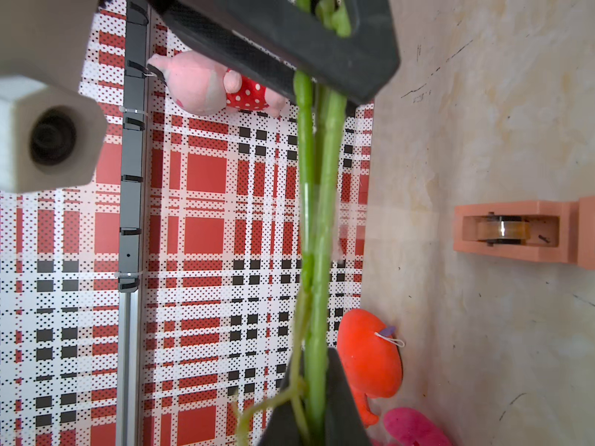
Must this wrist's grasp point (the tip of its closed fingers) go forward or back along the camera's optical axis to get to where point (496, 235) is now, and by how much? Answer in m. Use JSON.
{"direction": "forward", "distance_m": 0.105}

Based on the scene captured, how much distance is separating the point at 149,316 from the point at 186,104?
1.215ft

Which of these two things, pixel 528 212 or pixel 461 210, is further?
pixel 461 210

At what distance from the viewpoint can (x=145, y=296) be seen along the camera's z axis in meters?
0.485

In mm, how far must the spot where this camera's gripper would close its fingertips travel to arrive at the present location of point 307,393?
32

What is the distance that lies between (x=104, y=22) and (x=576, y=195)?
26.76 inches

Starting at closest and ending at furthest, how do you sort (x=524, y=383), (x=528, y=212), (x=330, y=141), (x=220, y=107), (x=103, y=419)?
(x=330, y=141) < (x=528, y=212) < (x=524, y=383) < (x=220, y=107) < (x=103, y=419)

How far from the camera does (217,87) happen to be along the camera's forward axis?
398 mm

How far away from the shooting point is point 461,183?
305 millimetres

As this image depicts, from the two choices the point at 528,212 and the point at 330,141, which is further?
the point at 528,212

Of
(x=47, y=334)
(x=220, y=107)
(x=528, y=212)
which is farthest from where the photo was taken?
(x=47, y=334)

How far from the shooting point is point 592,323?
182 millimetres

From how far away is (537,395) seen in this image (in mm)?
217

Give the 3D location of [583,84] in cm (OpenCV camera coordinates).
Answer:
(23.7, -10.8, 19.1)

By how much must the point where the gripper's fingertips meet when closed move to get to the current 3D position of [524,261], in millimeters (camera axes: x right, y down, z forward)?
(215, -14, 135)

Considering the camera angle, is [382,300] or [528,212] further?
[382,300]

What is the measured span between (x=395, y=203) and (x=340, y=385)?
0.414m

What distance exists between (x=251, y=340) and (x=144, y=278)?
0.243m

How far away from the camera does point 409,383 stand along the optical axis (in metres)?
0.387

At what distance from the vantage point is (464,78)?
1.005ft

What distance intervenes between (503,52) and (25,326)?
78.2cm

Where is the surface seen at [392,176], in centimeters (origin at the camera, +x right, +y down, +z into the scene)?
(17.6, -8.1, 45.3)

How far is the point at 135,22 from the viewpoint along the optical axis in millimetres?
420

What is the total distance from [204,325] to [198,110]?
384mm

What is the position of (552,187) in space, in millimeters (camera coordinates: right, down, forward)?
(229, -30, 210)

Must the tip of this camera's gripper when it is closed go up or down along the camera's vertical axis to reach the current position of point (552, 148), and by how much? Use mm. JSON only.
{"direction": "up", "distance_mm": 112}

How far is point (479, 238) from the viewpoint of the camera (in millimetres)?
216
